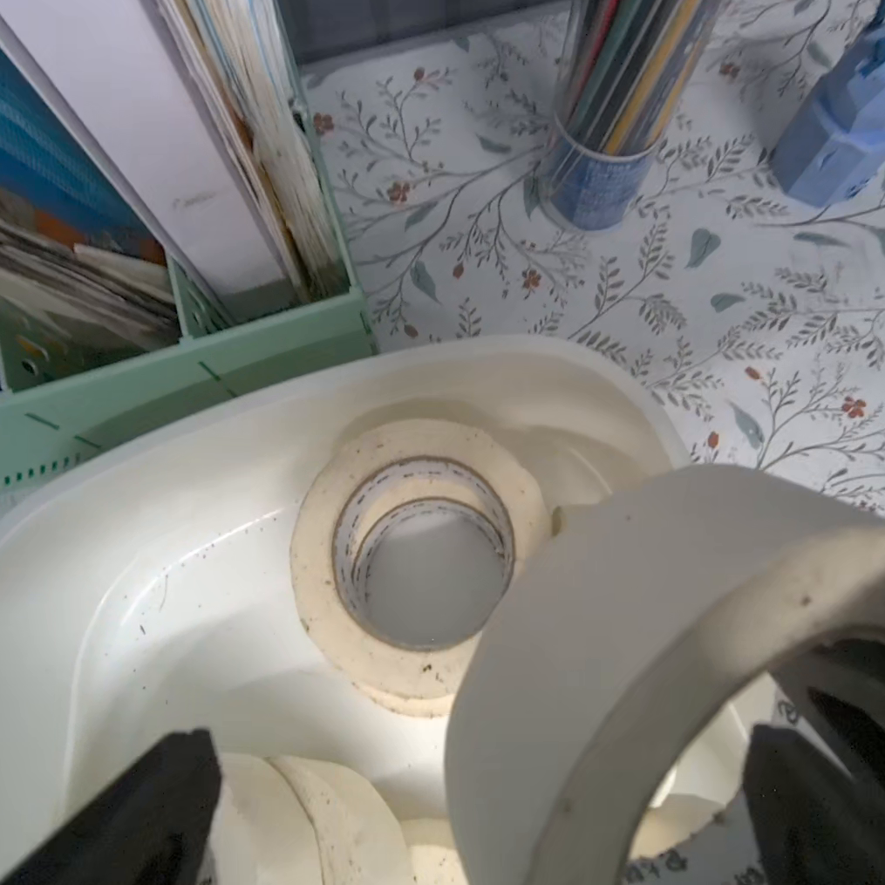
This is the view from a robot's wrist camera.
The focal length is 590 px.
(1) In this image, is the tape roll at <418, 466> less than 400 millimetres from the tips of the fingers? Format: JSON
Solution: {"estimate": true}
